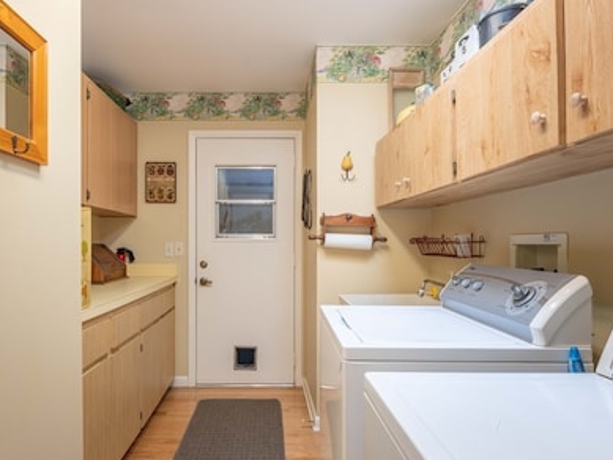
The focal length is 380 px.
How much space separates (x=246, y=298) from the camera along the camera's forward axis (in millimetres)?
3091

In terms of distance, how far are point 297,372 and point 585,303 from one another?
2355 mm

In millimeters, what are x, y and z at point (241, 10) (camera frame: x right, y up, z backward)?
(-345, 1129, -1949)

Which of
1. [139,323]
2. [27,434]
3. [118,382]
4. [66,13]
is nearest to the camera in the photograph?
[27,434]

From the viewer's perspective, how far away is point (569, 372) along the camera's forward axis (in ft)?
3.36

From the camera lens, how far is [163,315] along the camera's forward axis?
2711 mm

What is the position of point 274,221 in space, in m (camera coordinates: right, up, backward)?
(-0.28, 0.07, -3.13)

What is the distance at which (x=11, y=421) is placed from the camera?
89 centimetres

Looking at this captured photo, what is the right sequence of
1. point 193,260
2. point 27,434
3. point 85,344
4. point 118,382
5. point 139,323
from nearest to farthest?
point 27,434 < point 85,344 < point 118,382 < point 139,323 < point 193,260

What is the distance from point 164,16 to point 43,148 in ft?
4.29

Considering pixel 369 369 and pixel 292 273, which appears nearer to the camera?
pixel 369 369

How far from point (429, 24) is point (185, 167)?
199 cm

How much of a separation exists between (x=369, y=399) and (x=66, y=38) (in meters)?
1.38

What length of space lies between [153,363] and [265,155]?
70.3 inches

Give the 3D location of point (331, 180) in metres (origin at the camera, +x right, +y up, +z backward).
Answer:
(0.14, 0.31, -2.41)

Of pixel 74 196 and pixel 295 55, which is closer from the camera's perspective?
pixel 74 196

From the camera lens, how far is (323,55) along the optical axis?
7.89ft

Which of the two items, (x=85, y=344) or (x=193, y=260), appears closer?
(x=85, y=344)

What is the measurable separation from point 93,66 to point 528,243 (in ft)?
9.19

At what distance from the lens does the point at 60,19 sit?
1.11 m

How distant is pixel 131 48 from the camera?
2.28 m

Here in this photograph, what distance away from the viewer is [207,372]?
10.0 ft

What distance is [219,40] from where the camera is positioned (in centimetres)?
224
